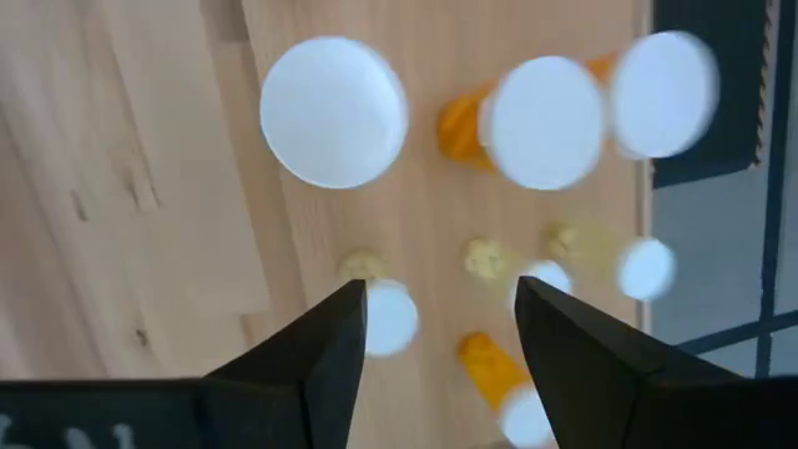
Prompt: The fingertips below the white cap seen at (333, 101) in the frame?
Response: Yes

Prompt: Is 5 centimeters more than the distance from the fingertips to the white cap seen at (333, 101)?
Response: No

